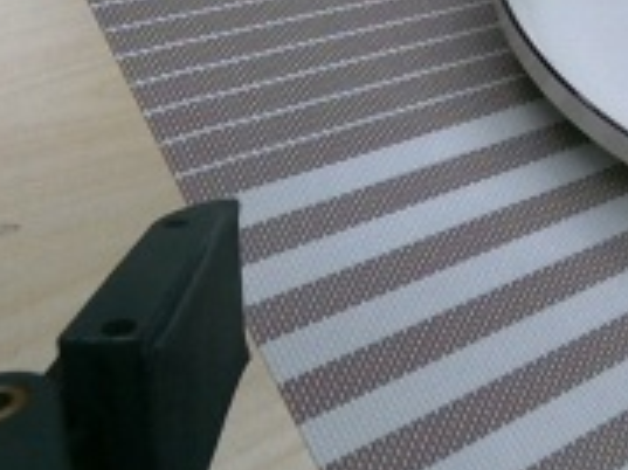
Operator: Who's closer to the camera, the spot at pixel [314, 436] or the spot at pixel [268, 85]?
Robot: the spot at pixel [314, 436]
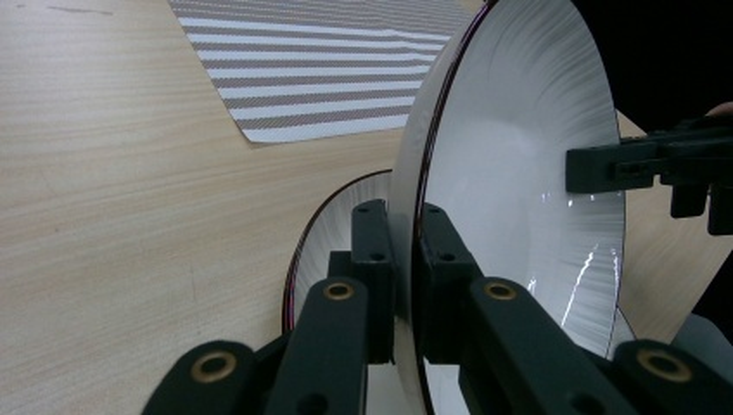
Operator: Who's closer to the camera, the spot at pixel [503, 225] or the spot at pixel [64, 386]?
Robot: the spot at pixel [64, 386]
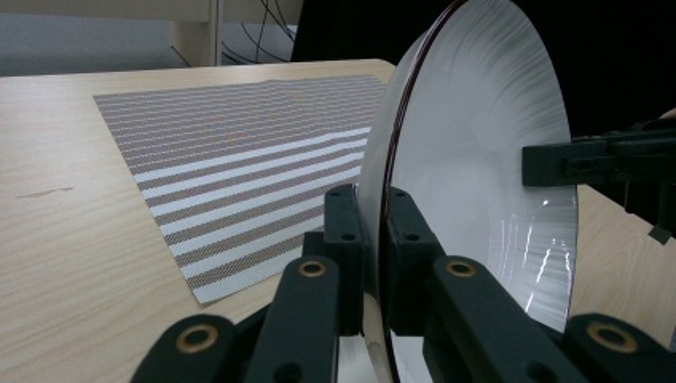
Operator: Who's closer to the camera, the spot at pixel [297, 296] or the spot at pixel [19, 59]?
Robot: the spot at pixel [297, 296]
